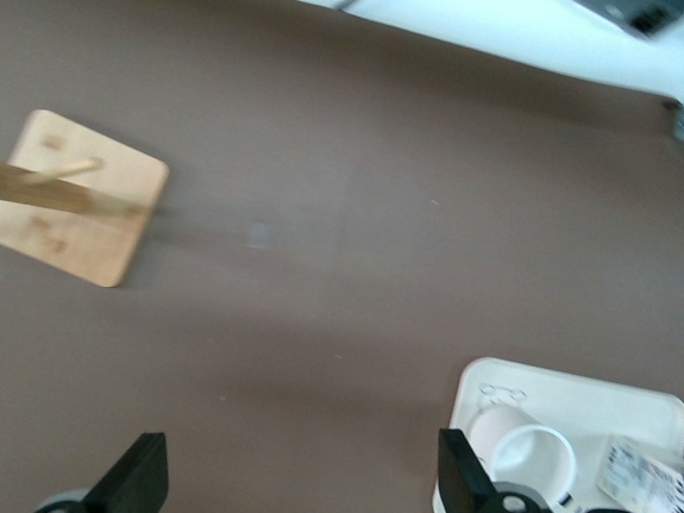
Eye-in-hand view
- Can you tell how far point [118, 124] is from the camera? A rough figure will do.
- The camera is 53 centimetres from point [118, 124].
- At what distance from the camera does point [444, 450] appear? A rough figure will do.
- It's 14 centimetres away.
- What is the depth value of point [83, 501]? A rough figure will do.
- About 11 centimetres.
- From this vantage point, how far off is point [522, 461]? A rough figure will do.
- I'd estimate 58 centimetres.
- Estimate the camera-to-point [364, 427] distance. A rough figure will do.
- Maybe 56 centimetres.
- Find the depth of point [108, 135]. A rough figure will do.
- Somewhere near 53 centimetres.
